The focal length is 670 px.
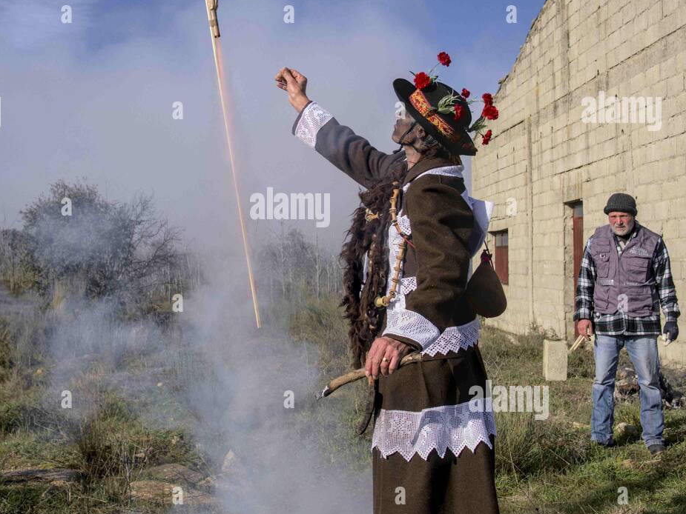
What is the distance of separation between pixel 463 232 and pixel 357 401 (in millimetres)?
4200

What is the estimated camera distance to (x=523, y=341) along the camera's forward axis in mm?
12393

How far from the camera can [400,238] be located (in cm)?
281

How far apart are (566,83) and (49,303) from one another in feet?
31.1

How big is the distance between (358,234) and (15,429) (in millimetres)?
5265

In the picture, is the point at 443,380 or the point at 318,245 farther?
the point at 318,245

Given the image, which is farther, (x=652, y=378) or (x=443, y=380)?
(x=652, y=378)

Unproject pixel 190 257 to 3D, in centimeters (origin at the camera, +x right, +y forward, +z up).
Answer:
(-163, 702, 0)

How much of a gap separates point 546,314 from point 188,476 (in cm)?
844

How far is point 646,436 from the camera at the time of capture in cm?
597

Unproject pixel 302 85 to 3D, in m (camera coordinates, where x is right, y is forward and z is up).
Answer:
(-0.22, 3.56, 0.92)

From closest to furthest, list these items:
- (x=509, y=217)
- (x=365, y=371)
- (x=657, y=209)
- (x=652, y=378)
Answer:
(x=365, y=371)
(x=652, y=378)
(x=657, y=209)
(x=509, y=217)

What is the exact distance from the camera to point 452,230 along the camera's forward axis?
2646 mm

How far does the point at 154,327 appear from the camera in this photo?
8771 millimetres

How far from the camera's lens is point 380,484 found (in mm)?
2775

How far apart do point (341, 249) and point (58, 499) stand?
3024mm

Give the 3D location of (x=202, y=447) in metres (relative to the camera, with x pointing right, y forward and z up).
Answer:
(-1.21, 5.66, -1.64)

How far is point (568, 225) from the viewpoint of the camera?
11485 mm

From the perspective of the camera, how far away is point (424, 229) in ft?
8.62

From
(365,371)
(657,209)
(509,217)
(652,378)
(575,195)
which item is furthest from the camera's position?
(509,217)

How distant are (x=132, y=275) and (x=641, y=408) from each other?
7310 mm

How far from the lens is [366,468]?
17.0 feet

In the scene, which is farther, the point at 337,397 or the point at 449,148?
the point at 337,397
